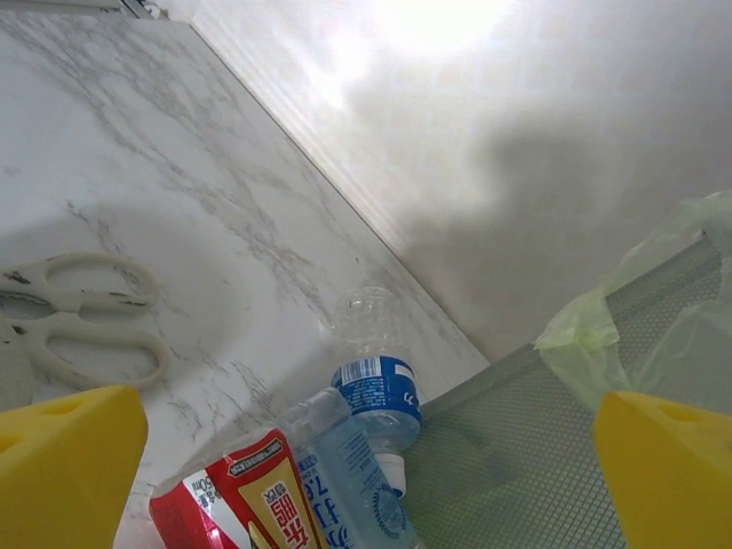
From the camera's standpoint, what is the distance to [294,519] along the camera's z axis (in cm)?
19.7

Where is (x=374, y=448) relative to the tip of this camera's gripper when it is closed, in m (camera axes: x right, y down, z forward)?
(0.006, 0.087, 0.200)

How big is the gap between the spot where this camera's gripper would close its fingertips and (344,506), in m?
0.162

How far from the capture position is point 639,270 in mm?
281

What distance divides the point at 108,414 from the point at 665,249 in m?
0.293

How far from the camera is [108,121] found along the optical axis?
32.9 centimetres

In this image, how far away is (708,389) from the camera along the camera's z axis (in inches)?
7.75

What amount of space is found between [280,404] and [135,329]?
109mm

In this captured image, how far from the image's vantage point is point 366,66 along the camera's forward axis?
0.510 meters

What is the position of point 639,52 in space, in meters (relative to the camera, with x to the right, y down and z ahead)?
(0.280, -0.224, 0.449)

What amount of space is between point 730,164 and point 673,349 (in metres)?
0.401

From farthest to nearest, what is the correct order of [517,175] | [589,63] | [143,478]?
[517,175]
[589,63]
[143,478]

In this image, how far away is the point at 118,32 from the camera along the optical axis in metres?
0.403

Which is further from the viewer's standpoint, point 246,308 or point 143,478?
point 246,308

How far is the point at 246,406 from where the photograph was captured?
11.19 inches

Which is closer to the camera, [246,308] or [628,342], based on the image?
[628,342]

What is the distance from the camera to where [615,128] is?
487 millimetres

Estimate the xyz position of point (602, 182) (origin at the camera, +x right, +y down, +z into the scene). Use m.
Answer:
(0.277, -0.105, 0.517)

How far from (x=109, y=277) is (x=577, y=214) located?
50.0 centimetres

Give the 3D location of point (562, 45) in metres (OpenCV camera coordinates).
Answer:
(0.205, -0.236, 0.461)

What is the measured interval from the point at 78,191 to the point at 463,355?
47.6 centimetres

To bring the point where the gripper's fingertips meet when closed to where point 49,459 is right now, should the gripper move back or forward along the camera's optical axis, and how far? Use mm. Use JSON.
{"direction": "back", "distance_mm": 26}

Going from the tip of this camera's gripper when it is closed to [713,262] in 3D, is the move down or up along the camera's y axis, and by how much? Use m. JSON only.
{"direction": "up", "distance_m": 0.035}

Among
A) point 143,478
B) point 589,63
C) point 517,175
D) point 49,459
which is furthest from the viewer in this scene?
point 517,175

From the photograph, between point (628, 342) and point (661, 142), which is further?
point (661, 142)

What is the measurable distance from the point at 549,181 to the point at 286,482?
18.12 inches

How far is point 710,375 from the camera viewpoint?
7.73 inches
